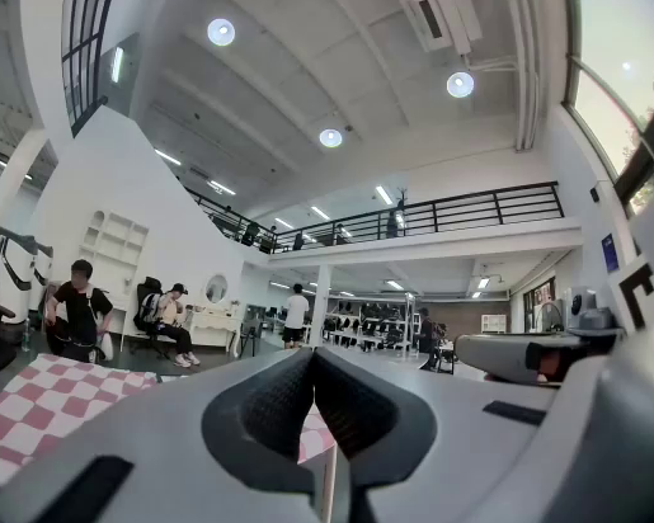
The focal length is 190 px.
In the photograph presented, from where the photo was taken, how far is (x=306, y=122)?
4636mm

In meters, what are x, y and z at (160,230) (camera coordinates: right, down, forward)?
(-2.691, -0.491, 2.464)

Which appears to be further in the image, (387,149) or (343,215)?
(343,215)

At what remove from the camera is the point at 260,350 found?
4.073 m

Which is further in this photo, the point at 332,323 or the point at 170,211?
the point at 332,323

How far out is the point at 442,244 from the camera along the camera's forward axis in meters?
3.307

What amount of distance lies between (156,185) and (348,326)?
187.30 inches

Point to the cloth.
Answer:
[33,397]

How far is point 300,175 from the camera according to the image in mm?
6326

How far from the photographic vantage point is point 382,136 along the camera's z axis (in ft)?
15.873

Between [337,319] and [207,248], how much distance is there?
3138 millimetres

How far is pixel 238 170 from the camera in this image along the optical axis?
6310 millimetres

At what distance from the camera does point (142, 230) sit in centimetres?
221.6

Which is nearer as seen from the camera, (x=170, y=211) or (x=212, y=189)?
(x=170, y=211)

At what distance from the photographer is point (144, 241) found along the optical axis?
2.229 meters

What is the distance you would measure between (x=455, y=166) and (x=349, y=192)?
3341 millimetres

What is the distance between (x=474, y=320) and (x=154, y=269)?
938.3 centimetres

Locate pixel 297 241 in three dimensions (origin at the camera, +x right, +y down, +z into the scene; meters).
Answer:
(-0.931, -0.630, 6.082)
